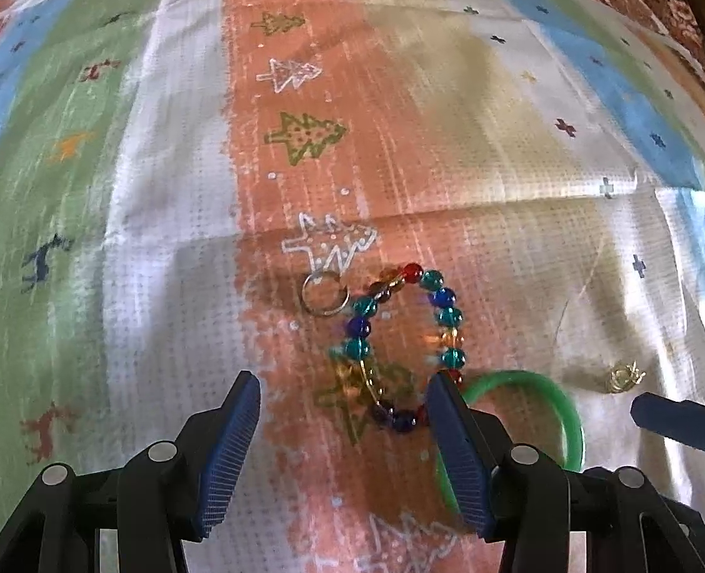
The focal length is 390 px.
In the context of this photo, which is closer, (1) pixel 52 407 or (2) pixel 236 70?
(1) pixel 52 407

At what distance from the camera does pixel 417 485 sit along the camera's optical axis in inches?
5.38

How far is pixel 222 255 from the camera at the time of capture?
0.16 m

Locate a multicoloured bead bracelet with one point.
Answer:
(399, 348)

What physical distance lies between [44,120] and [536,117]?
1.130ft

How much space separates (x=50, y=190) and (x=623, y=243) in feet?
1.13

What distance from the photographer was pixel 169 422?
13.0cm

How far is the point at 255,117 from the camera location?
19.8cm

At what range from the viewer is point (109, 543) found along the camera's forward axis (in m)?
0.10

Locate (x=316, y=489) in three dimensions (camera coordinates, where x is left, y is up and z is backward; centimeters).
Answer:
(1.3, -7.6, -13.0)

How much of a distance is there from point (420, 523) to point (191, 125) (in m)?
0.23

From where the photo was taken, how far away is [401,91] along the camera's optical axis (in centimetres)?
22.4

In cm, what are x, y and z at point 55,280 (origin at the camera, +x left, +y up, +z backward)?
(14.0, 0.3, -14.2)

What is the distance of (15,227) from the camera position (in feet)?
0.48

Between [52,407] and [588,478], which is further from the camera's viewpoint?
[52,407]

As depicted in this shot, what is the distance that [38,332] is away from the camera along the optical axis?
0.429 ft

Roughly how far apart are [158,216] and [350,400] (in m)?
0.12

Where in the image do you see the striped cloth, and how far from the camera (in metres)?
(23, 185), 0.158 metres

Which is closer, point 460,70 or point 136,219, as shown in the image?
point 136,219

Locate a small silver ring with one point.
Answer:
(324, 294)
